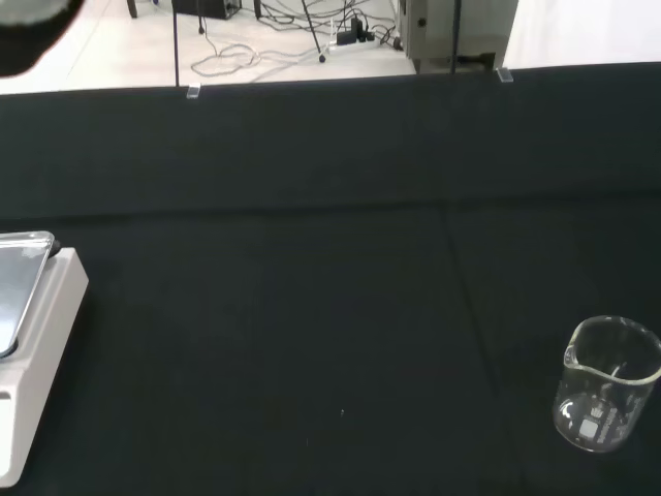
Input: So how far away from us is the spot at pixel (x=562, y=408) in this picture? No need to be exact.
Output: Close to 53 centimetres.
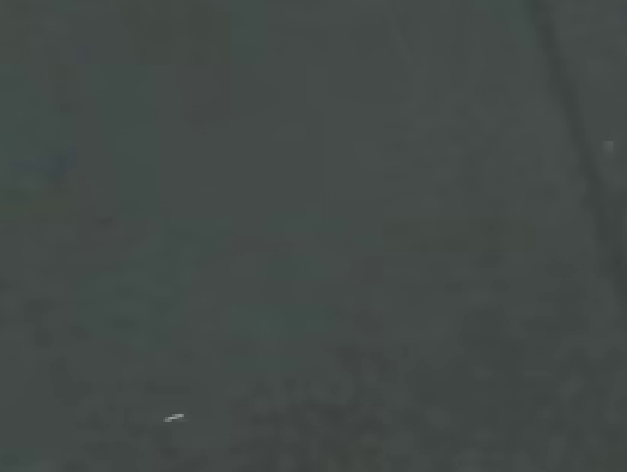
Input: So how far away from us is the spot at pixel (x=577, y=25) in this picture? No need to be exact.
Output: Close to 51 centimetres.
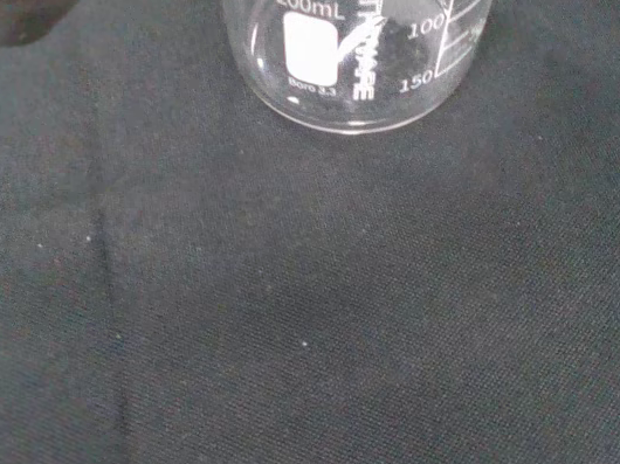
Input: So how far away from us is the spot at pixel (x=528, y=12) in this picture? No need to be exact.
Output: Close to 19 centimetres.
